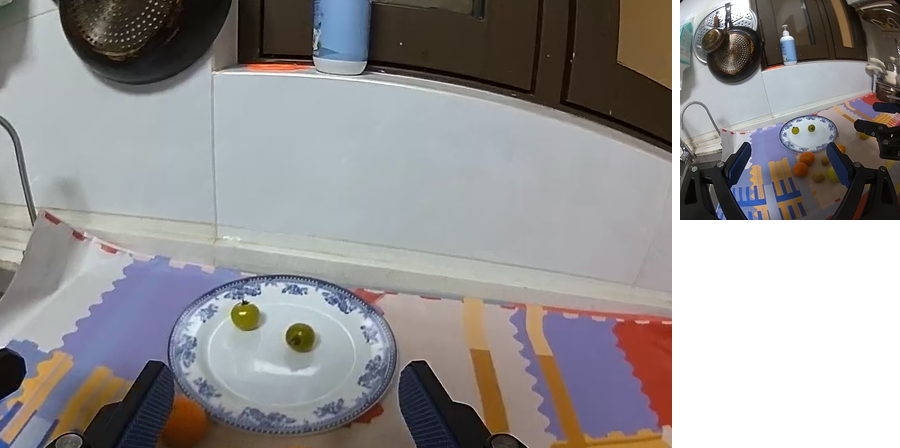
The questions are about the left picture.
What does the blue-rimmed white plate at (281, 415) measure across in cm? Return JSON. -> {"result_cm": 21.6}
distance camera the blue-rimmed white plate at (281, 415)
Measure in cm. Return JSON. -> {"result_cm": 29.2}
